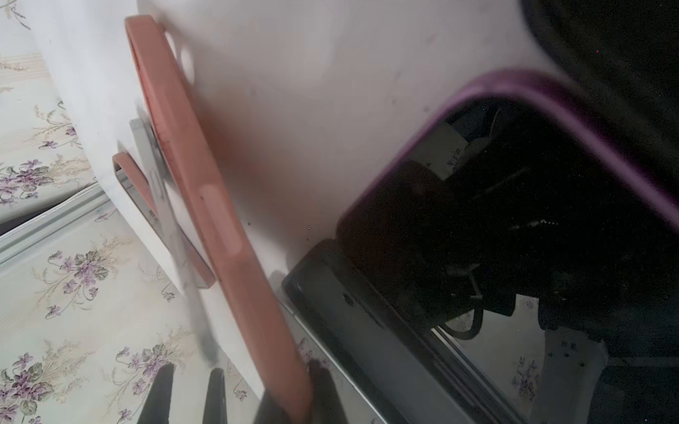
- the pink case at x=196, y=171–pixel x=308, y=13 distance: 5.1 cm
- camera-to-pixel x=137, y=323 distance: 59.3 cm
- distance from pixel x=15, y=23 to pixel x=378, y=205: 46.0 cm
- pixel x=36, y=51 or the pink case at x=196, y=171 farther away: pixel x=36, y=51
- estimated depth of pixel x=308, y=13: 7.9 cm
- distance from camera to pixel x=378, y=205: 8.6 cm
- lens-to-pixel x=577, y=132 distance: 5.3 cm
